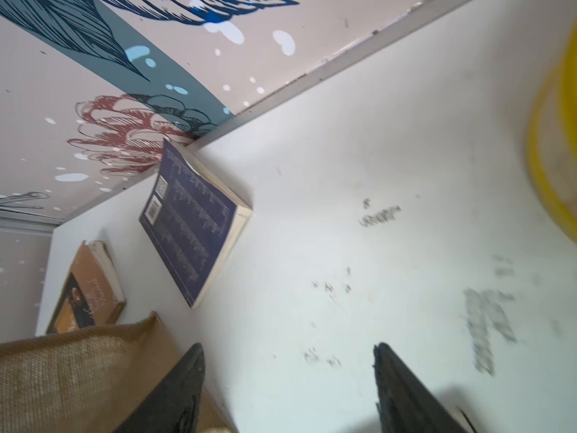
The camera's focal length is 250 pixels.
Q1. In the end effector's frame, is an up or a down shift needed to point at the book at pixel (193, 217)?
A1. It's down in the gripper's frame.

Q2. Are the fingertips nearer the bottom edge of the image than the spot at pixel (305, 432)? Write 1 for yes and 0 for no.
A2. 0.

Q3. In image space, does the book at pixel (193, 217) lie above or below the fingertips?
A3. The book at pixel (193, 217) appears above the fingertips in the photo.

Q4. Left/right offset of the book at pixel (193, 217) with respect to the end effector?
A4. Just about 12.1 centimetres to the left.

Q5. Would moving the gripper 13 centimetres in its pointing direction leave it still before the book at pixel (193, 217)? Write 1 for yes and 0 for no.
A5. 1

